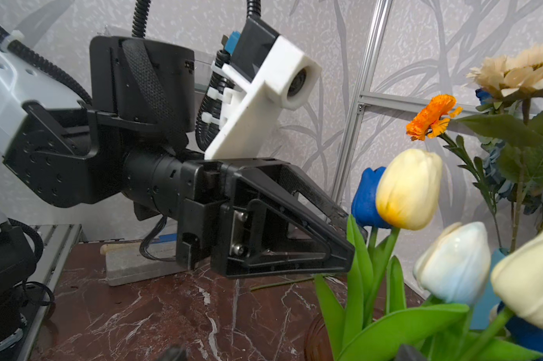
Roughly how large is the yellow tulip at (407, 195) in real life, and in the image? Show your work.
Real size ≈ 4.5 cm
Endpoints: (403, 228), (413, 148)
Size in pixels = √((413 - 403)² + (228 - 148)²) = 81 px
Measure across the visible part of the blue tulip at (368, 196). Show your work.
Real size ≈ 3.7 cm
Endpoints: (366, 169), (371, 226)
Size in pixels = √((371 - 366)² + (226 - 169)²) = 57 px
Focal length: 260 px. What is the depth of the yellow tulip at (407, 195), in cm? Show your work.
Depth = focal length × real size / size in pixels = 260 × 4.5 / 81 = 14.4 cm
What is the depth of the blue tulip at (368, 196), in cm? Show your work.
Depth = focal length × real size / size in pixels = 260 × 3.7 / 57 = 16.9 cm
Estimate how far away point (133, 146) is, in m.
0.21
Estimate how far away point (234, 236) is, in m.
0.16
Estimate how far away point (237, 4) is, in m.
0.60
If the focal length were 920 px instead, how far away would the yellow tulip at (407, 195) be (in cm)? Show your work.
Depth = focal length × real size / size in pixels = 920 × 4.5 / 81 = 51.1 cm
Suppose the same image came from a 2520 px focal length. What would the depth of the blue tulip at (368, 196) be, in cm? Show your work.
Depth = focal length × real size / size in pixels = 2520 × 3.7 / 57 = 163.6 cm
